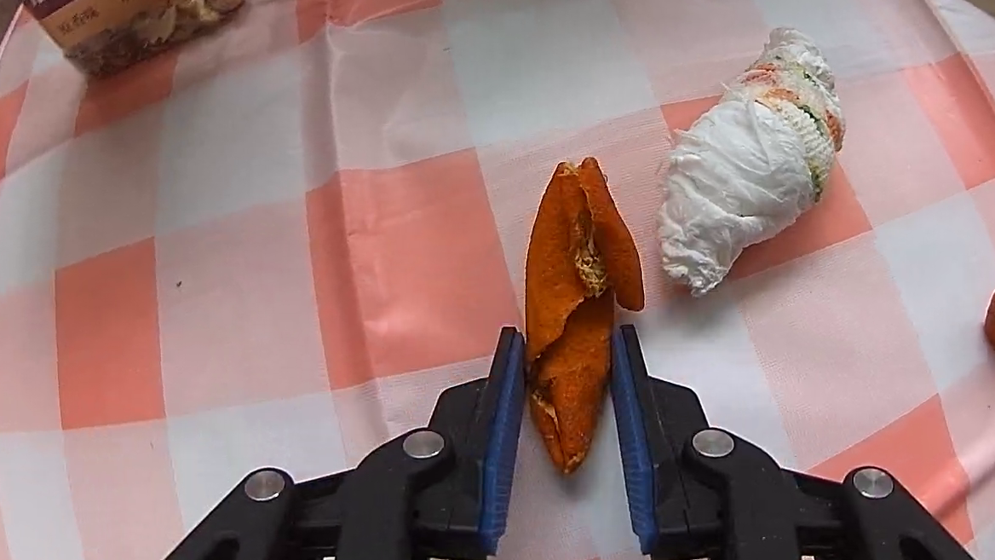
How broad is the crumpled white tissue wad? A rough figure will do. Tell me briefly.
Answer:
Measured across, the crumpled white tissue wad comes to 4cm.
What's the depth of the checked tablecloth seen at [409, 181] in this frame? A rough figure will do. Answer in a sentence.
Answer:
In this image, the depth of the checked tablecloth is roughly 14cm.
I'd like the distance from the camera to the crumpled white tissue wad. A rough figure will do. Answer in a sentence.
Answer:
The z-distance from the camera to the crumpled white tissue wad is 12cm.
